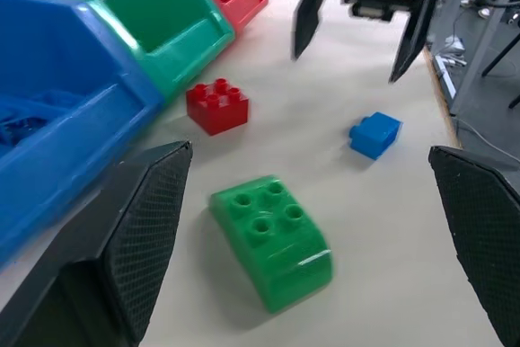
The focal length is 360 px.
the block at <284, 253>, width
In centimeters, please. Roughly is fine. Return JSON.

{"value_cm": 3}

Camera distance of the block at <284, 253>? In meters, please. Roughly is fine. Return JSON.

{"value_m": 0.14}

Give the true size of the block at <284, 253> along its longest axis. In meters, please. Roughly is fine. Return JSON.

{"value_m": 0.06}

